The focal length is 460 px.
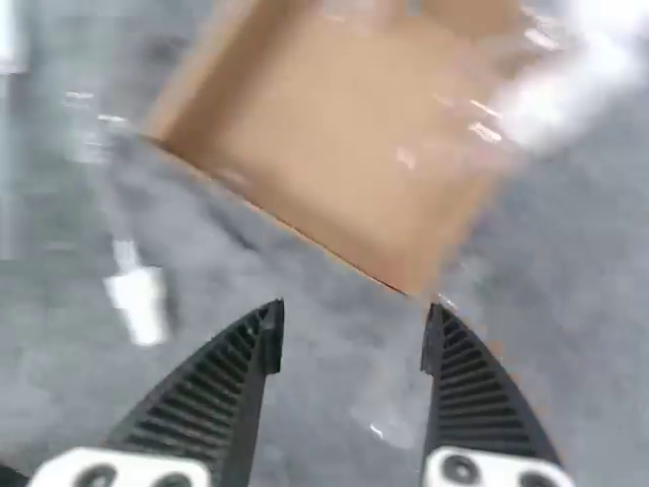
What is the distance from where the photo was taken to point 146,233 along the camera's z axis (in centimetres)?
25.6

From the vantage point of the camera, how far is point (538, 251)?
11.11 inches

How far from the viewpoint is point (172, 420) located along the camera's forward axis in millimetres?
88

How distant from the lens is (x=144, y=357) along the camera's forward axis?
0.260m

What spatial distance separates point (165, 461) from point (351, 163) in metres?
0.213

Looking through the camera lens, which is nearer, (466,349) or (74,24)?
(466,349)

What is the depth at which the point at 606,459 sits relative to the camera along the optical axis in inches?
11.59

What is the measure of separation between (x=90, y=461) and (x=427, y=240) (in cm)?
22.2

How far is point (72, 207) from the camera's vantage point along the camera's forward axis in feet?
0.822

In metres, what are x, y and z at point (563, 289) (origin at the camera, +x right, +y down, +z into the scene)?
(0.143, 0.028, 0.285)

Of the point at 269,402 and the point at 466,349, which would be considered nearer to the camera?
the point at 466,349

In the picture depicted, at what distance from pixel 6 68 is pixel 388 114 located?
20.9cm

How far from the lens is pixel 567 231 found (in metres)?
0.283

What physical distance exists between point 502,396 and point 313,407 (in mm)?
193

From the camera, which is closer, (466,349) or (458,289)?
(466,349)

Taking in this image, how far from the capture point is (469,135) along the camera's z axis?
0.894ft

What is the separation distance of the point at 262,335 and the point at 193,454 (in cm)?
4.0

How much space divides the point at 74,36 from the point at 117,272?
0.130m

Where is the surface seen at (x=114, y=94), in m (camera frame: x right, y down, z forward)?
(-0.120, -0.082, 0.250)

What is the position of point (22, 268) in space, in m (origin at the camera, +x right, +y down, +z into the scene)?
(-0.169, 0.013, 0.249)

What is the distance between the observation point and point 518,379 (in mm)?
285
